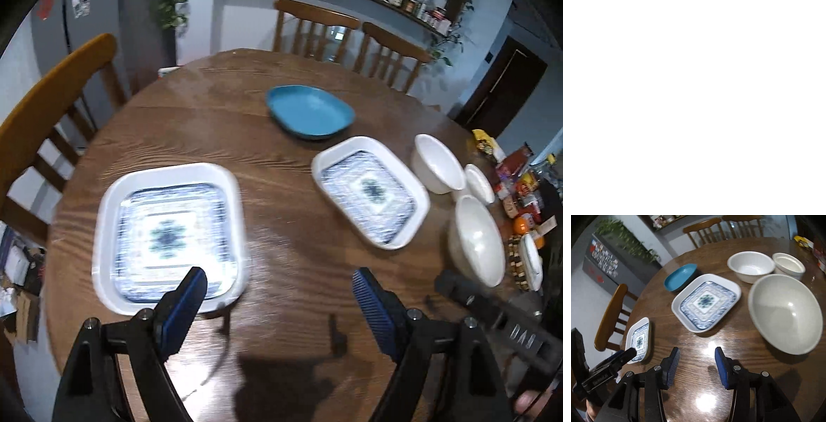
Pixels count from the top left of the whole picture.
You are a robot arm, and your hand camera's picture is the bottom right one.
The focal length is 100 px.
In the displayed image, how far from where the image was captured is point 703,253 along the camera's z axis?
1.237 feet

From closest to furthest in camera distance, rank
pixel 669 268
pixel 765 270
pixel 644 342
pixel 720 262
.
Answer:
pixel 765 270 → pixel 644 342 → pixel 720 262 → pixel 669 268

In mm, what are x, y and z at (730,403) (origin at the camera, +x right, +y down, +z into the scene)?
(55, 133, 118)

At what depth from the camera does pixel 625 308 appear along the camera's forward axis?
4.806 ft

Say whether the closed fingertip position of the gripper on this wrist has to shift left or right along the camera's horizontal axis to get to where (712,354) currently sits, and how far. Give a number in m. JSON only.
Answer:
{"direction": "right", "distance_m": 0.027}

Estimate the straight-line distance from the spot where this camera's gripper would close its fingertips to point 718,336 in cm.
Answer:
6.8

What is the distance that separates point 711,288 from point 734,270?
0.267 feet

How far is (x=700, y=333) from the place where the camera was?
7.95 inches

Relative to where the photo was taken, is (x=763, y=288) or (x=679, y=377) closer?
(x=763, y=288)

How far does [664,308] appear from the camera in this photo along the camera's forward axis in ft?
0.977

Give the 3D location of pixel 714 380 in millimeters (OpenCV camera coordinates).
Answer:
(29, 98, 150)

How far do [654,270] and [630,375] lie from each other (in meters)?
1.439

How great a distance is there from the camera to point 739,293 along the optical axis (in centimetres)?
18.8

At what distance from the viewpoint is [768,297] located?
14.0 cm

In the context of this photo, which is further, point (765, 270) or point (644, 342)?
point (644, 342)

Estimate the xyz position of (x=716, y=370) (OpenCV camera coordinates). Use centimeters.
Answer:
(3.3, 8.2, 15.7)

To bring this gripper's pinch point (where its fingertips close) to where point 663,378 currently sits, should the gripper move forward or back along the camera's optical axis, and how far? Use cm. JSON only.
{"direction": "back", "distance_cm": 6.1}

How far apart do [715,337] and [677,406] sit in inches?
6.67

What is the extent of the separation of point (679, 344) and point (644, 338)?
13.5 cm

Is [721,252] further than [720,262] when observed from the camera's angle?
Yes

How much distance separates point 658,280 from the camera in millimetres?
432

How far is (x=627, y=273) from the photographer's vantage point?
0.817m

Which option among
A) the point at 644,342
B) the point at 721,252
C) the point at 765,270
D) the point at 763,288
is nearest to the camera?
the point at 763,288

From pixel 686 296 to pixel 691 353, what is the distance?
6.13 inches

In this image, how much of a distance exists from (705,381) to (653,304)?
0.315 metres

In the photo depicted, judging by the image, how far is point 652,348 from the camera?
0.247 m

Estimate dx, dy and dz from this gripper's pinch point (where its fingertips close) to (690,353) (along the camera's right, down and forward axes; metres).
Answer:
(-0.015, 0.024, 0.063)
